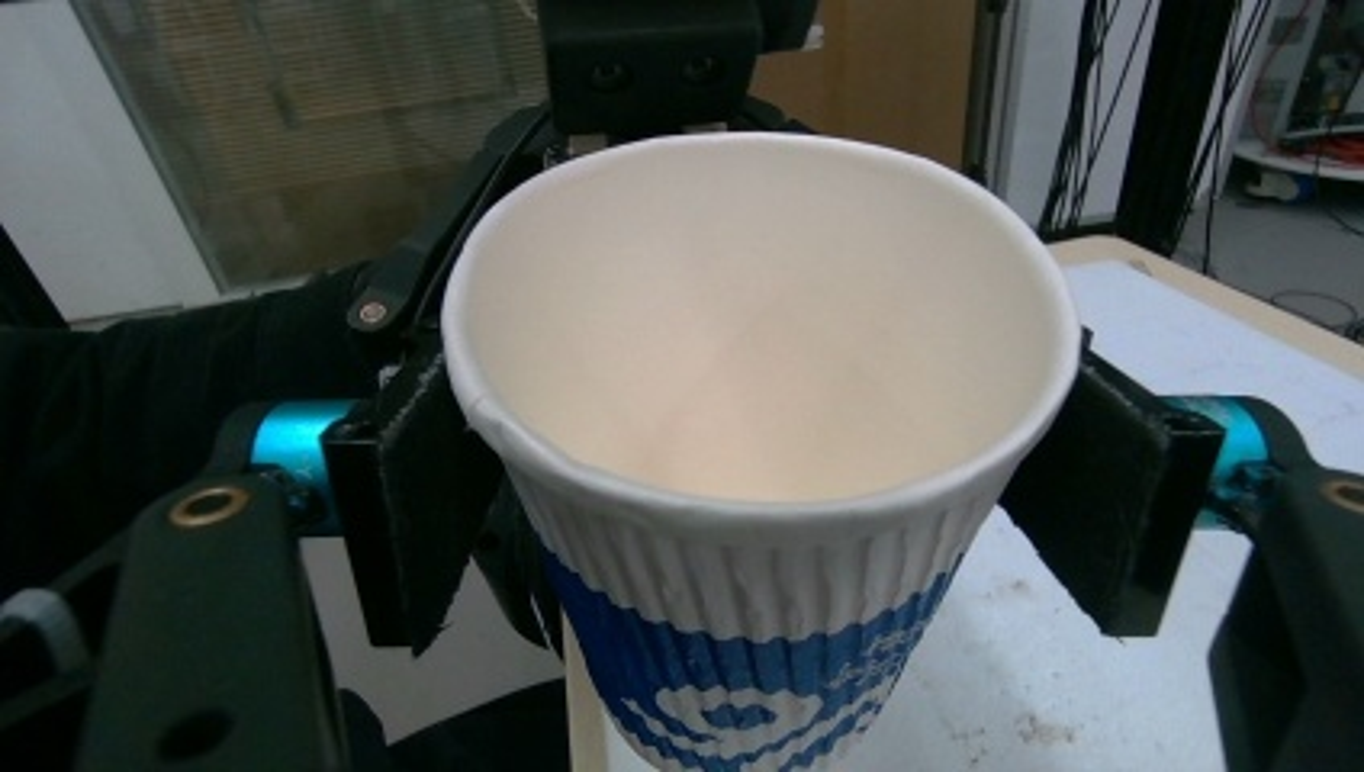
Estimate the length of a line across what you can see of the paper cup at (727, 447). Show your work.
Physical size ≈ 6.5 cm
Endpoints: (542, 536), (1062, 288)
Apparent size = √((1062 − 542)² + (536 − 288)²) = 576 px
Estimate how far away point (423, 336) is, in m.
0.13
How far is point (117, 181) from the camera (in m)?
2.08
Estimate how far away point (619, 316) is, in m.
0.10
